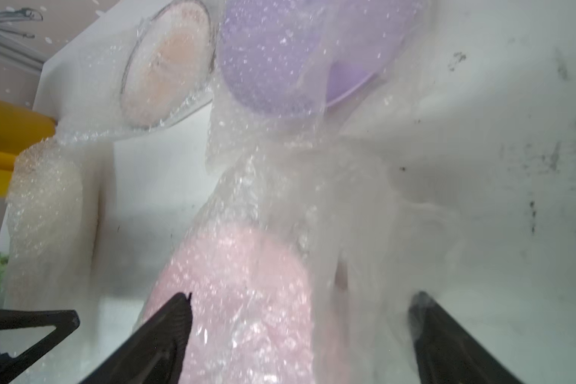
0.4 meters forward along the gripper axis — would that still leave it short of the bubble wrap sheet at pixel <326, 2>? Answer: no
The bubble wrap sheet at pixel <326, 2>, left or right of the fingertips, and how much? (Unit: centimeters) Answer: Lining my fingers up with the bubble wrap sheet at pixel <326, 2> takes a sideways move of 2.0 centimeters right.
